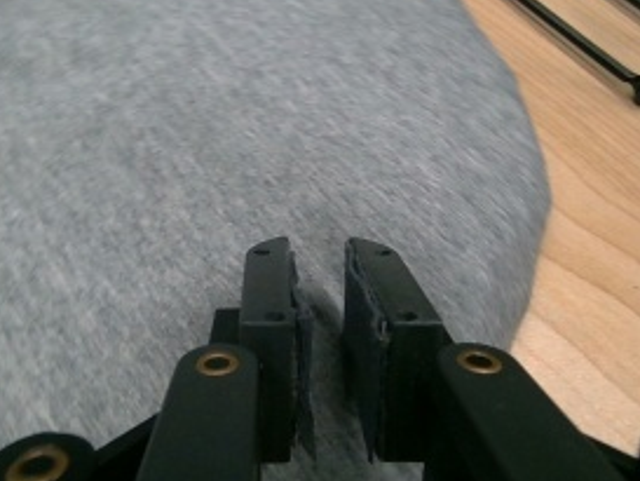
which is deeper the cloth located at (x=71, y=141) or the spot at pixel (x=45, y=294)
=> the cloth located at (x=71, y=141)
which is deeper the spot at pixel (x=50, y=252) or the spot at pixel (x=584, y=266)
=> the spot at pixel (x=584, y=266)
which is deeper the spot at pixel (x=437, y=390) or the spot at pixel (x=92, y=271)
=> the spot at pixel (x=92, y=271)
which is deeper the spot at pixel (x=219, y=24) or the spot at pixel (x=123, y=139)
=> the spot at pixel (x=219, y=24)
How far apart, point to point, are the cloth located at (x=71, y=141) and the spot at pixel (x=219, y=24)?
=> ~6.2 centimeters
